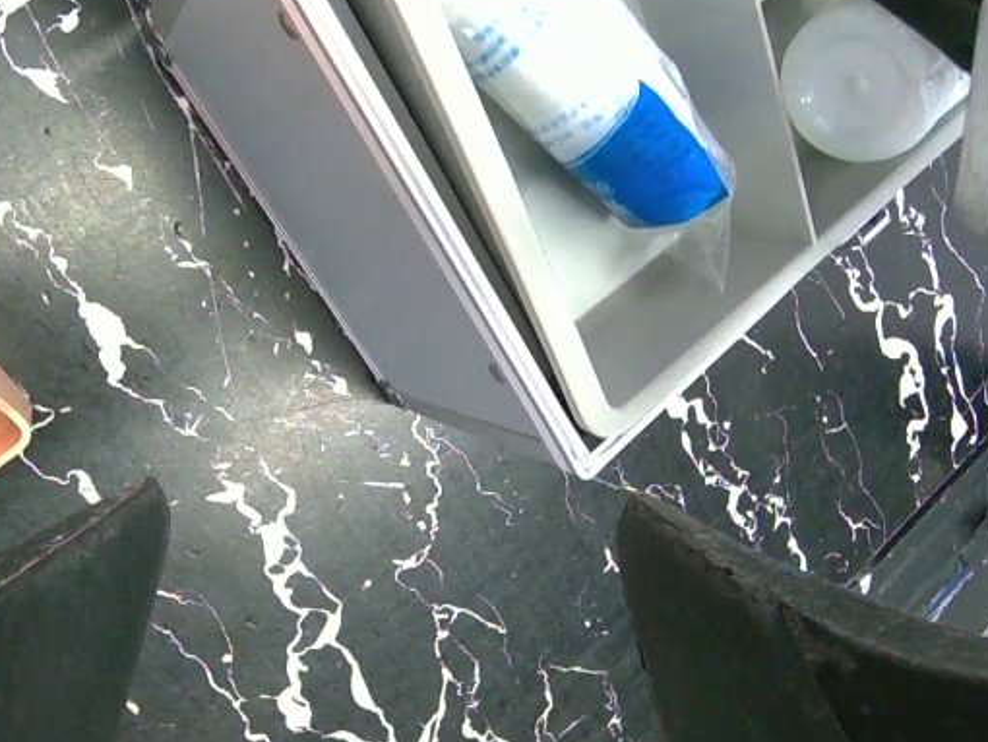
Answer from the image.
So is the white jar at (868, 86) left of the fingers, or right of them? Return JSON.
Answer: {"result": "right"}
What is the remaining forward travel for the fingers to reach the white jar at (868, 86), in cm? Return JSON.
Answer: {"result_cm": 13}
